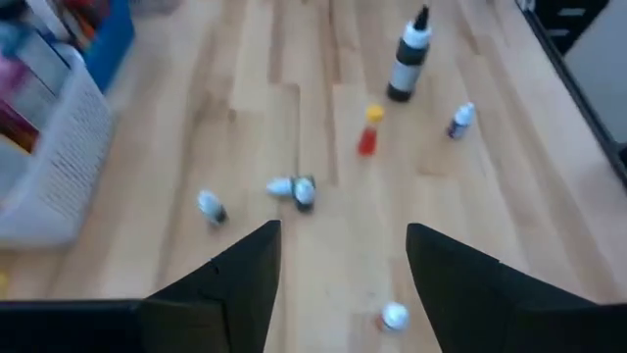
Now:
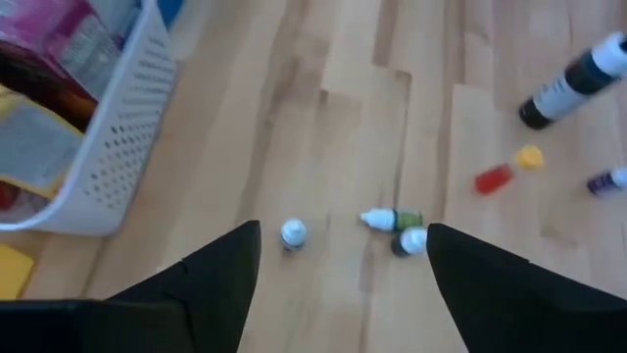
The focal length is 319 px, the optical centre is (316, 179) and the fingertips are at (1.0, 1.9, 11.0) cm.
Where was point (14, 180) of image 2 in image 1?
out of view
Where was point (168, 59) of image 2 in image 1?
[104, 108]
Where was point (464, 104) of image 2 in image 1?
[343, 97]
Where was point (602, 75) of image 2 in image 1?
[413, 49]
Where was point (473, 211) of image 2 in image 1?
[360, 169]
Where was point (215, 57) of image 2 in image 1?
[144, 104]
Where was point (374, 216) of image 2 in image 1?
[277, 186]
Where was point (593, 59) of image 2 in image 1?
[405, 41]
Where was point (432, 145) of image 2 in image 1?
[322, 132]
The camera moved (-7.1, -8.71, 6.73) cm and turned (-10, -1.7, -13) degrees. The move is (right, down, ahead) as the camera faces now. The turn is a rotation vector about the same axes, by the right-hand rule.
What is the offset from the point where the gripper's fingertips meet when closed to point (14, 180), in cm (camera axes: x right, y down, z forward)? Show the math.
In image 1: out of view, so can't triangulate
Depth by eye: about 16.5 cm
Right of the camera: about -15.9 cm
Down from the camera: about 0.1 cm
From the fingertips = (right, down, depth) - fingertips = (-15.9, 0.1, 16.5) - (1.0, 1.9, 11.0) = (-16.9, -1.8, 5.5) cm
Between the fingers? no
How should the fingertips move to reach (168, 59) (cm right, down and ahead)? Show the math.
In image 1: (104, 108)
Lens distortion: small
Without the rotation = (104, 108) rotated by (10, 1.7, 13) degrees = (132, 0)
Parallax in y = 0 - 59 = -59 px
Pixels from centre = 0 - 179 = -179 px
Depth = (focal length * move down - pixels from centre * move ahead) / parallax = (319 * (-8.71) - (-179) * 6.73) / (-59) = (-2778.49 - (-1204.67)) / (-59) = -1573.82 / (-59) = 26.7 cm
Right of the camera = (x - centre x) * depth / focal length = (168 - 316) * 26.7 / 319 = -12.4 cm
Down from the camera = (y - centre y) * depth / focal length = (59 - 179) * 26.7 / 319 = -10.0 cm
From the fingertips = (right, down, depth) - fingertips = (-12.4, -10.0, 26.7) - (1.0, 1.9, 11.0) = (-13.4, -11.9, 15.7) cm
Between the fingers? no
